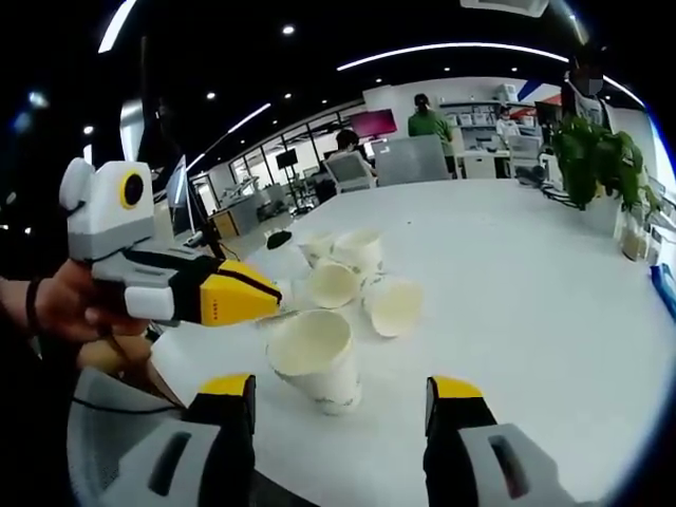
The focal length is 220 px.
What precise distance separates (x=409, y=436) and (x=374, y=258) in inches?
9.76

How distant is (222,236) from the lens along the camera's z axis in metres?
4.741

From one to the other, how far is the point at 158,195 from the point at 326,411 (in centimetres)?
697.4

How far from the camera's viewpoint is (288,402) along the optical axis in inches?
8.57

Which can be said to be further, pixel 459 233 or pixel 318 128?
pixel 318 128

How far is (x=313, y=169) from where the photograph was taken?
4950 millimetres

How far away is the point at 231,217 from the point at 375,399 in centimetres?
491.9

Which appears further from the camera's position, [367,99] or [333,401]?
[367,99]

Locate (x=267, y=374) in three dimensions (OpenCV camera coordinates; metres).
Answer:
(-0.095, 0.139, 0.262)

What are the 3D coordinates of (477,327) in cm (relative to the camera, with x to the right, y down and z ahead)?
(17.1, 7.2, 23.0)

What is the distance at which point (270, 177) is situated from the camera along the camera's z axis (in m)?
5.230

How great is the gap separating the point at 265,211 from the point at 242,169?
5.551ft

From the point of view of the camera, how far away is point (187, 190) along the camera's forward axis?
0.483 metres

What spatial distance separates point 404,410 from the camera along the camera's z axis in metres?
0.178

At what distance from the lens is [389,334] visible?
0.851 feet

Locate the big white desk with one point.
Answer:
(550, 306)

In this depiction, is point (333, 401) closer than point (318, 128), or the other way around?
point (333, 401)

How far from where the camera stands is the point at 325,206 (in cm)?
101.0
